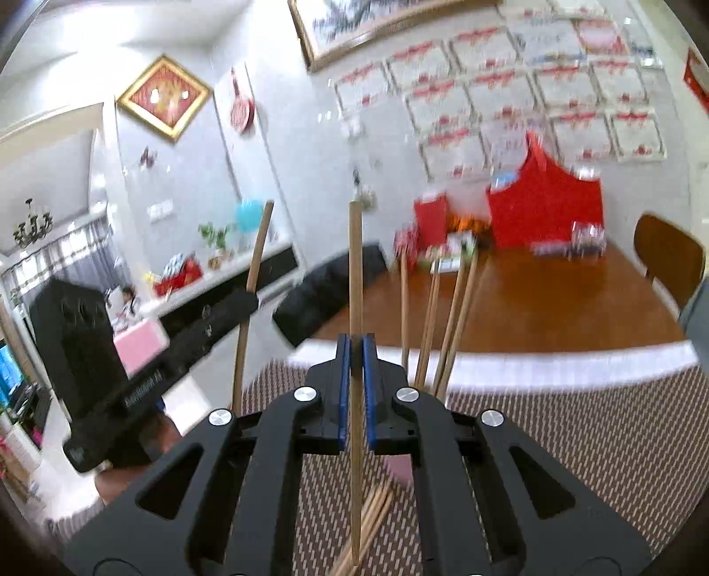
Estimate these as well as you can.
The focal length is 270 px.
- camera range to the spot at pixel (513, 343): 16.2 inches.
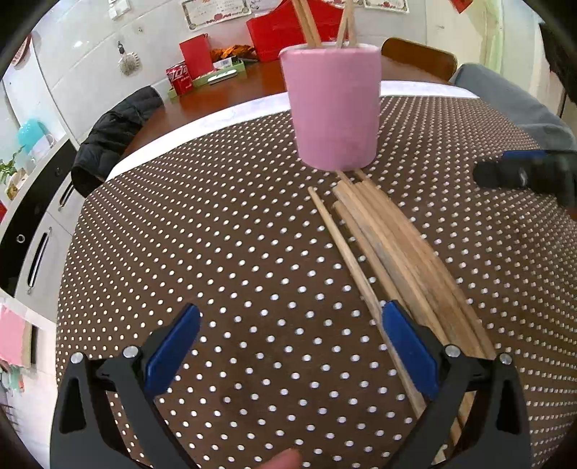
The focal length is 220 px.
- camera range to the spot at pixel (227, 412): 3.7 inches.
